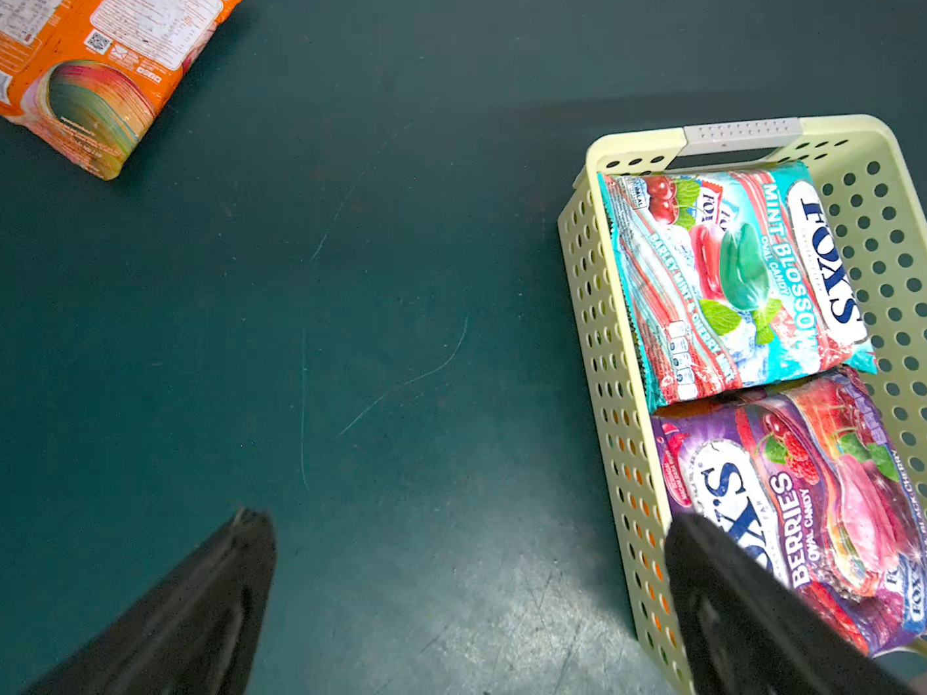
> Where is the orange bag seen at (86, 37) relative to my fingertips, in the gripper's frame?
249 mm to the left, 96 mm up and 261 mm forward.
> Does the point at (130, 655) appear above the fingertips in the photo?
No.
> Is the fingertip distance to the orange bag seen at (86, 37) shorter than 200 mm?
No.
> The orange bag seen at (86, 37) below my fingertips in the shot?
No.
